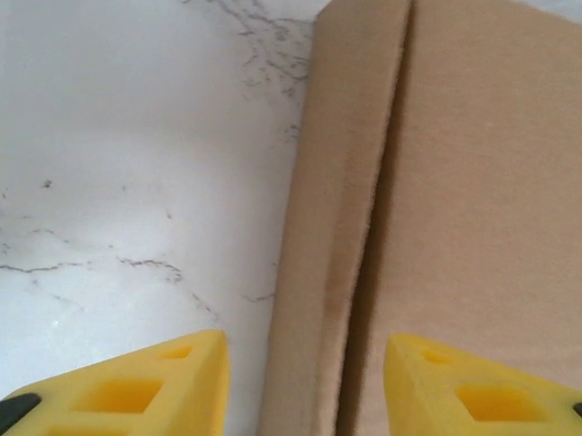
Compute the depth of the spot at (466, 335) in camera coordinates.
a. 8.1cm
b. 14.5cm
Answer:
b
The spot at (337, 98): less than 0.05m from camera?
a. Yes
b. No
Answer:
b
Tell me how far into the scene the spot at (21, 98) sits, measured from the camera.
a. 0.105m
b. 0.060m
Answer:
a
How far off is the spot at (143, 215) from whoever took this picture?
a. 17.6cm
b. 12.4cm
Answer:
b
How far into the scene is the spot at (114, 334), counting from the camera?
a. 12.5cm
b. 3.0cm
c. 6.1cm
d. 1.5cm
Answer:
a
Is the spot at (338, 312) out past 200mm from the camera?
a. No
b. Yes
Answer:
a
